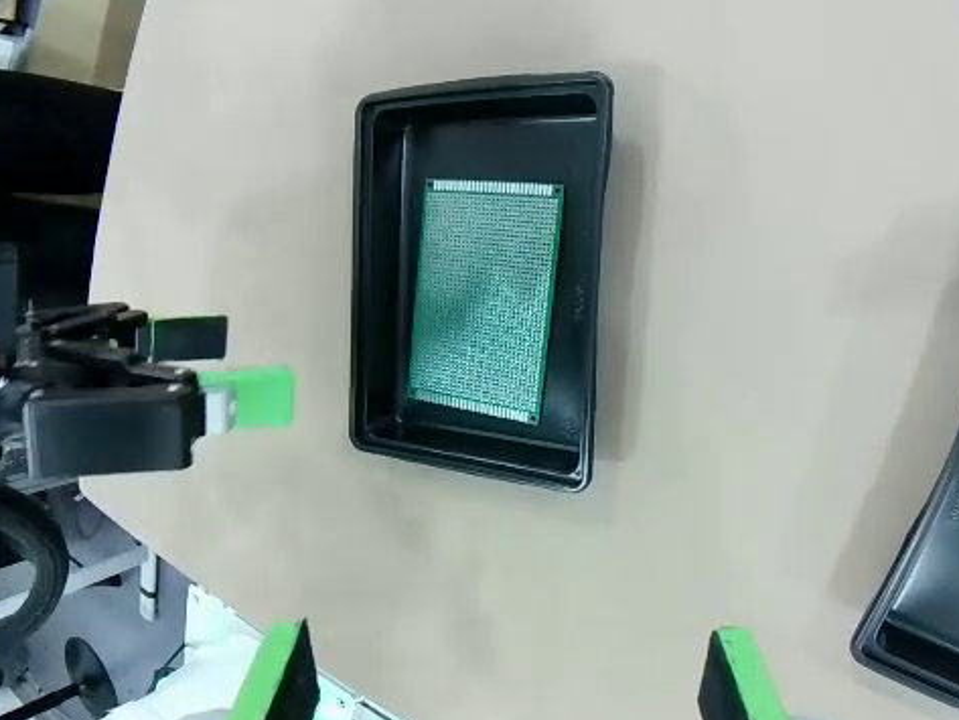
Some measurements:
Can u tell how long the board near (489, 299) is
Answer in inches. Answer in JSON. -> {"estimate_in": 4.8}
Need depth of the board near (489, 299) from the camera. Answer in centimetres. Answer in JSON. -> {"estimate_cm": 36.5}
